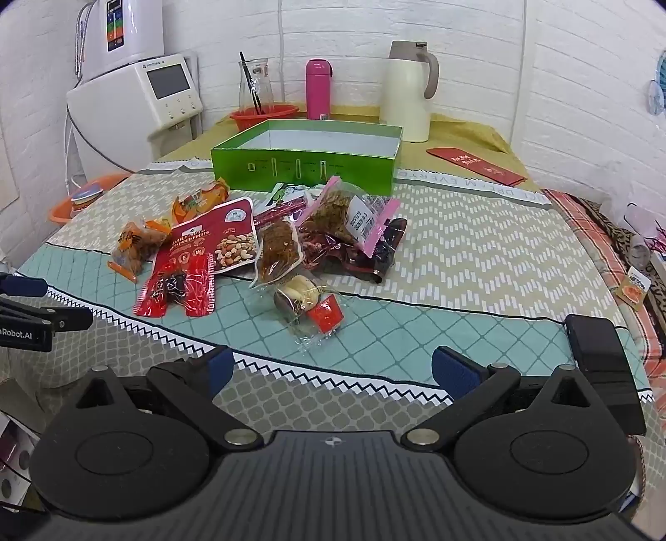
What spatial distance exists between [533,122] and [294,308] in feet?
2.855

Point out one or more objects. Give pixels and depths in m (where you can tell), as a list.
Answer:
- small clear bag (308, 304)
- red basket (255, 119)
- pink bottle (319, 90): 0.705 m
- open green box (306, 167): 0.413 m
- cream thermos jug (410, 96): 0.639 m
- orange-labelled bag (135, 246): 0.302 m

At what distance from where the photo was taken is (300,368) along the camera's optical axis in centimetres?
22.4

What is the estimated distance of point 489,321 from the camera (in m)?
0.256

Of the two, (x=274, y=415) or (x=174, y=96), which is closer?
(x=274, y=415)

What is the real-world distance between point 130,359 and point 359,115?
32.02 inches

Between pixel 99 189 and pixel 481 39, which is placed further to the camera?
pixel 99 189

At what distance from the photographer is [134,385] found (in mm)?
75

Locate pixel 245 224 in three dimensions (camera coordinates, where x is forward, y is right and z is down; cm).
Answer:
(34.6, -10.2, -5.4)

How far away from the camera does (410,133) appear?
0.697m

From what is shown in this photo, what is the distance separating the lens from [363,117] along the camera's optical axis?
2.614 feet

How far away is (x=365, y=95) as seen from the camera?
30.19 inches

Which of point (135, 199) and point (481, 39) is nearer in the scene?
point (135, 199)

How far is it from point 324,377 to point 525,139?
0.878m

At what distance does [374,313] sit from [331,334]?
1.72 inches

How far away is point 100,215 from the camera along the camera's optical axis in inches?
16.95

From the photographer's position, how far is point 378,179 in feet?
1.305

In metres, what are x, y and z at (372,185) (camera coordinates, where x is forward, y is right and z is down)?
(0.404, 0.052, -0.114)
